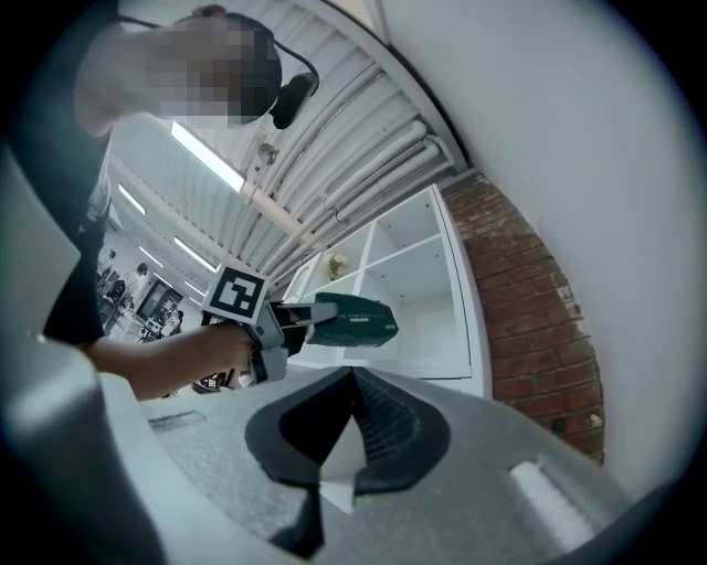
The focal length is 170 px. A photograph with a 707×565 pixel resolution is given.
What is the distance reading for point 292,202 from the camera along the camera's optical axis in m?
1.89

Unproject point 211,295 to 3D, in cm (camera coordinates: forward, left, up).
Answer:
(15.6, 16.3, -1.6)

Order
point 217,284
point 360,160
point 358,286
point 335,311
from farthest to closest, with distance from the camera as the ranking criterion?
point 360,160, point 358,286, point 335,311, point 217,284

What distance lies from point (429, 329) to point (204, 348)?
57.7 cm

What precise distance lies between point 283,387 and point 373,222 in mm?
760

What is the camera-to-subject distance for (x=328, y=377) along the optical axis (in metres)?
0.09

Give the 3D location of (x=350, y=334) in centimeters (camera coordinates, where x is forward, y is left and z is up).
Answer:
(27.2, 0.6, -9.0)

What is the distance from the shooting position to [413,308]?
0.62m

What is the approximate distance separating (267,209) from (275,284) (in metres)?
1.46

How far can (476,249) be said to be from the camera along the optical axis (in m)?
0.63

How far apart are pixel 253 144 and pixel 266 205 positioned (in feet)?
2.42

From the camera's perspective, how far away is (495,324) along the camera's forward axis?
0.43 m

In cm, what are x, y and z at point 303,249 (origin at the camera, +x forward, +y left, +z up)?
(194.3, 61.9, 37.9)

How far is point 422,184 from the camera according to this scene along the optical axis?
1127 millimetres

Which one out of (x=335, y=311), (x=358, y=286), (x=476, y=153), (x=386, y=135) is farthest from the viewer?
(x=386, y=135)

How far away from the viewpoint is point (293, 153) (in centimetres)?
140.9

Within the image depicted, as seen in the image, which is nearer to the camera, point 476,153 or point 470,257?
point 470,257

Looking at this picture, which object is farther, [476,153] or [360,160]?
[360,160]

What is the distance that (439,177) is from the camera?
107.1 cm

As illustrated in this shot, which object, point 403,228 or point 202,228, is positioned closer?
point 403,228

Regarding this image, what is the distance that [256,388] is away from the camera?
67 millimetres

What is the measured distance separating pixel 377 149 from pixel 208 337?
172.9 cm

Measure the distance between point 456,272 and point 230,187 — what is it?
2.12 m
